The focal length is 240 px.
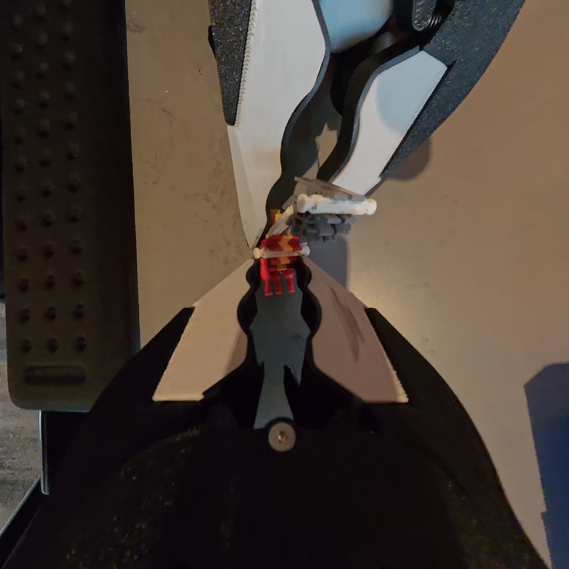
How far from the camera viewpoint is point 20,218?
17.2cm

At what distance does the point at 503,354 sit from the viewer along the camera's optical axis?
13.1 cm

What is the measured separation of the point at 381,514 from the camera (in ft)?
0.135

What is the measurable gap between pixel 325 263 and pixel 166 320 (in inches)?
4.65

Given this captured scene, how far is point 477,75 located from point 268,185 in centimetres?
8.4

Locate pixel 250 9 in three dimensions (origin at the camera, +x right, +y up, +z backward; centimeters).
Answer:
(-1.0, 8.0, -6.9)

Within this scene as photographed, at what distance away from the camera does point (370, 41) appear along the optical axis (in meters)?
0.096

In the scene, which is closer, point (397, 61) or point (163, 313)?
point (397, 61)

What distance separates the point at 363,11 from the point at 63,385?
253 mm

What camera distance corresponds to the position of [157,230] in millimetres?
174

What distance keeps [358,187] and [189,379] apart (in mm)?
104

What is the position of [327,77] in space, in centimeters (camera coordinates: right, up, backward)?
(2.8, 13.4, -15.4)

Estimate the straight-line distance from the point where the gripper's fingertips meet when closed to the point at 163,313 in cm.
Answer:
9.6

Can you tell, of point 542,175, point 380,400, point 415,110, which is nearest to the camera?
point 380,400

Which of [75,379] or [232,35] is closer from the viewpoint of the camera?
[232,35]

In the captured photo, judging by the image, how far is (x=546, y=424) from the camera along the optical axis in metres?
0.126

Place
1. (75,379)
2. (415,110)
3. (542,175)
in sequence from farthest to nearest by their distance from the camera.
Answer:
(75,379)
(542,175)
(415,110)

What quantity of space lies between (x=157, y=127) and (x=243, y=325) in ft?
0.589

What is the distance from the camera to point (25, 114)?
0.570 ft

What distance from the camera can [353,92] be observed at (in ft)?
0.299

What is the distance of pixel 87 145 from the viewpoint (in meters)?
0.164

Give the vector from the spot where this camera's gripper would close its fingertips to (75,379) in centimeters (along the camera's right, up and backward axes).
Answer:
(-14.0, -7.8, -0.7)

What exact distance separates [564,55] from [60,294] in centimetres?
33.6

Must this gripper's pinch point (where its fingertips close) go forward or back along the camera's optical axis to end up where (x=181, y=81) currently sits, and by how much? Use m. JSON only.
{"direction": "forward", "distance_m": 0.023}

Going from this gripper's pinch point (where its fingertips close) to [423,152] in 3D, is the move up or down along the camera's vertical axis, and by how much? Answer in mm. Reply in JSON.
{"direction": "up", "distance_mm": 64}

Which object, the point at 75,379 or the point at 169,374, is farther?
the point at 75,379

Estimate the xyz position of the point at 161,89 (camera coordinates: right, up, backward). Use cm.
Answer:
(-9.2, 14.6, -17.8)
